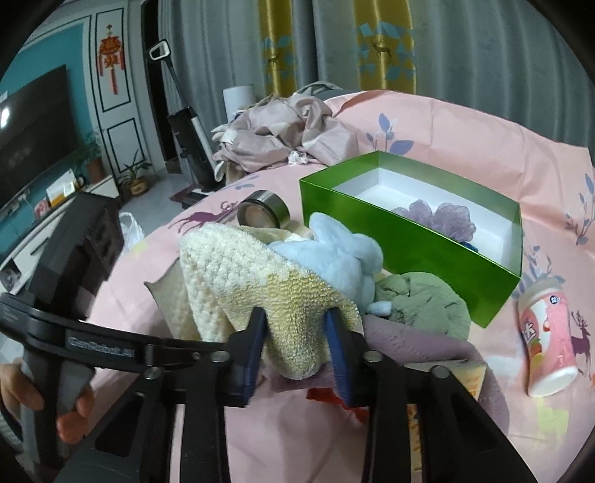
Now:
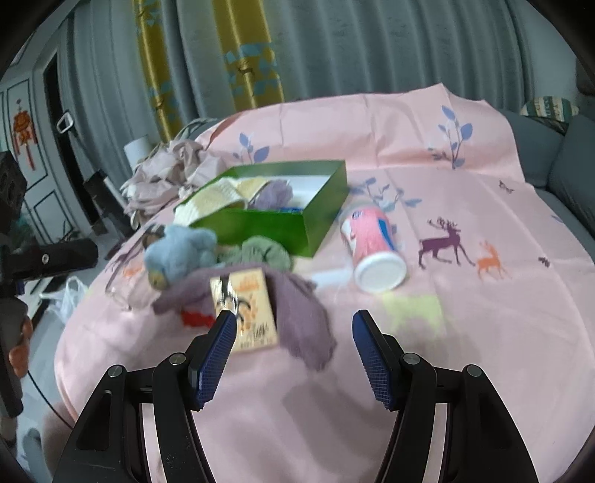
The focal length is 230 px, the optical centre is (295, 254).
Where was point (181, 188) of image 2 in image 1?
[294, 152]
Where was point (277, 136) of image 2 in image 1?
[425, 134]
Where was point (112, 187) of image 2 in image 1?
[199, 128]
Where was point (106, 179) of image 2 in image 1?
[194, 119]
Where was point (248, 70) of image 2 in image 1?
[385, 49]
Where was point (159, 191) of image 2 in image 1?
[265, 147]
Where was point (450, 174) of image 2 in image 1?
[576, 252]
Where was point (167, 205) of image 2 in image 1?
[271, 167]
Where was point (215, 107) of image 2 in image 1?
[337, 76]
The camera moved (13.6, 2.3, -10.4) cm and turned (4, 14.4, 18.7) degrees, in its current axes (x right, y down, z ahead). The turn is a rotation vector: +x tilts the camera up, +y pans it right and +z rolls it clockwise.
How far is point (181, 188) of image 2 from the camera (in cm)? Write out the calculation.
Match in image 1: (294, 152)
Lens distortion: too large to triangulate
Depth ≈ 59.7 cm
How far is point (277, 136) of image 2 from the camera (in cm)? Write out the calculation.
Match in image 1: (425, 134)
Lens distortion: too large to triangulate
Depth ≈ 57.8 cm
